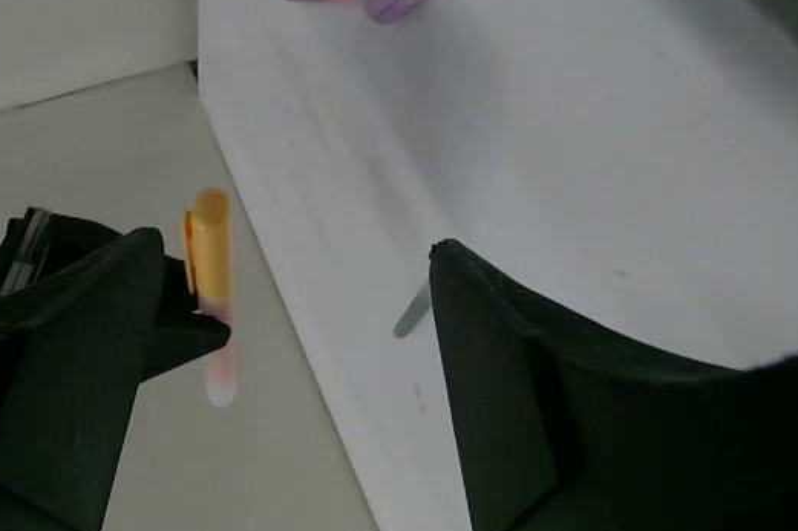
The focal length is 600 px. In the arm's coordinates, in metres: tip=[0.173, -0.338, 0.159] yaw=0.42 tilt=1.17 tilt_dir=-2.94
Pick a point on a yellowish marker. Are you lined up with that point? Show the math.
Yellowish marker: at (207, 221)
Going straight down, the gripper lands at: (705, 121)
Gap right in the picture ≈ -0.066 m
Gap up in the picture ≈ -0.044 m
Picture right, in the arm's axes = (cos(yaw), sin(yaw)) = (cos(0.42), sin(0.42)) = (0.913, 0.408)
Picture up, in the arm's axes = (-sin(yaw), cos(yaw)) = (-0.408, 0.913)
Move = gap right × picture right + gap up × picture up = -0.066 × (0.913, 0.408) + (-0.044) × (-0.408, 0.913) = (-0.042, -0.067) m
Target = tip + move = (0.173, -0.338) + (-0.042, -0.067) = (0.131, -0.405) m
Distance to move = √((-0.042)² + (-0.067)²) = 0.079 m
Lined up (within 0.02 m)? 0.079 ≥ 0.02, so no
